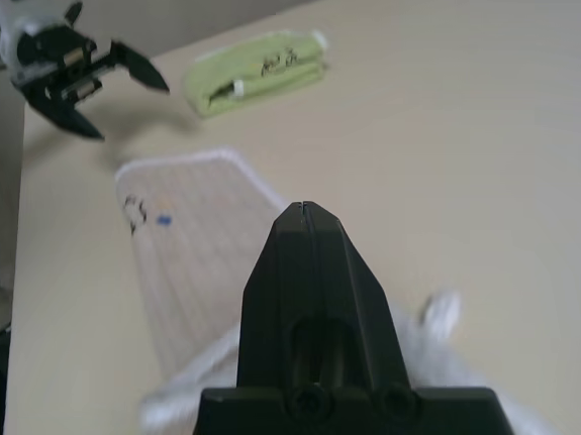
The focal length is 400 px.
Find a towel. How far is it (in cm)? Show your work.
Pixel: (279, 62)
Edges: (185, 92), (327, 47)
Apparent size = sqrt((327 - 185)^2 + (92 - 47)^2) = 149 px
True size ≈ 16.5 cm
Depth = focal length * true size / apparent size = 400 * 16.5 / 149 = 44.3 cm
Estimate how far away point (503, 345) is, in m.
0.184
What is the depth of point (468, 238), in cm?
23.3
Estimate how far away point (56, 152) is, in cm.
46.7
